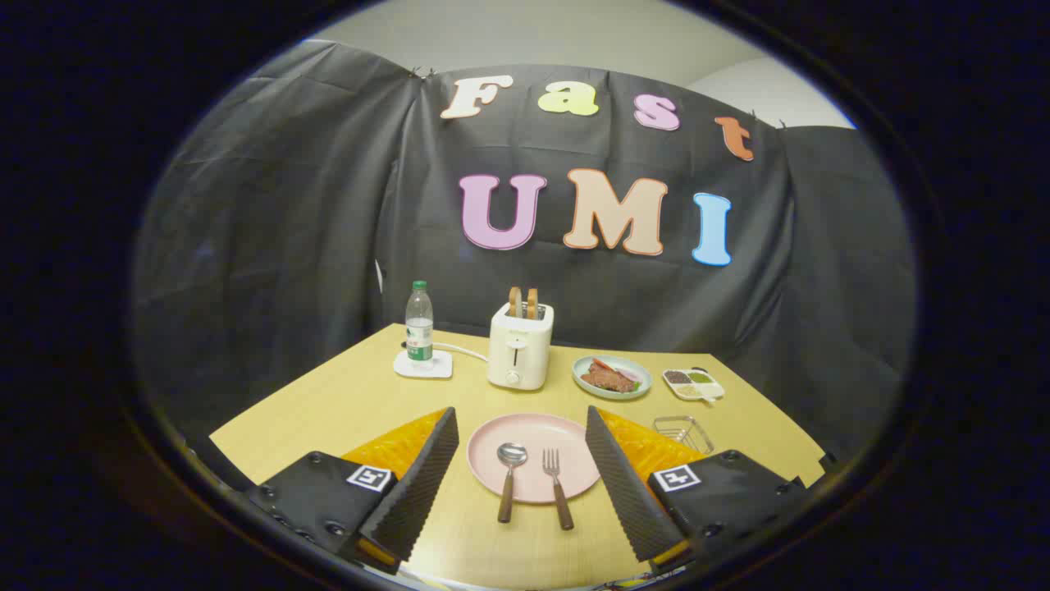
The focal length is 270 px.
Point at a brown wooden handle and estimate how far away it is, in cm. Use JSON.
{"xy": [559, 493], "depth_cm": 25.1}
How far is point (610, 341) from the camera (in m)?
0.93
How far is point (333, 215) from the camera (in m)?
0.68
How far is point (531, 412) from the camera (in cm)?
42.7
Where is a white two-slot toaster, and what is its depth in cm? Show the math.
Position in the image: (519, 335)
Edges: (490, 341), (548, 349)
Size in pixels = √((548 - 490)² + (349 - 341)²) = 59 px
Real size ≈ 11.7 cm
Depth = focal length · real size / size in pixels = 270 · 11.7 / 59 = 53.5 cm
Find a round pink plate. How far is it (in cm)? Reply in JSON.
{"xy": [534, 429], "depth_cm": 40.7}
